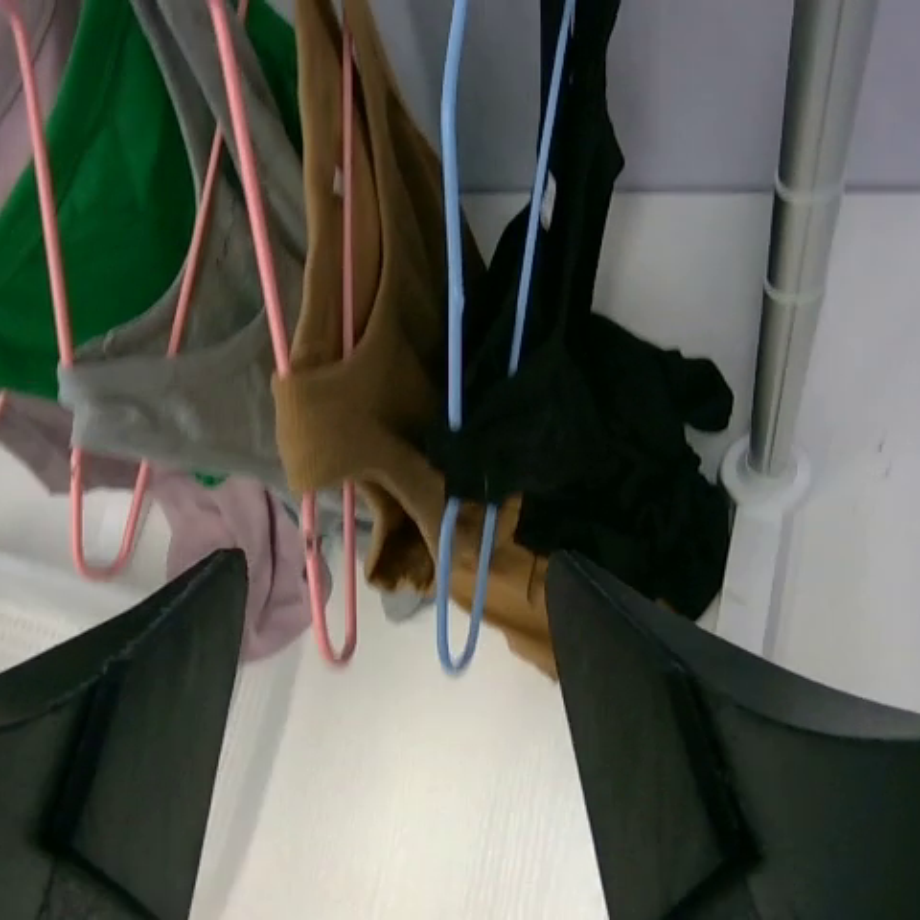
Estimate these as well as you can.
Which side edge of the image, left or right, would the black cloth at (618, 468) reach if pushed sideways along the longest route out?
left

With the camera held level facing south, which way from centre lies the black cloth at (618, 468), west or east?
west

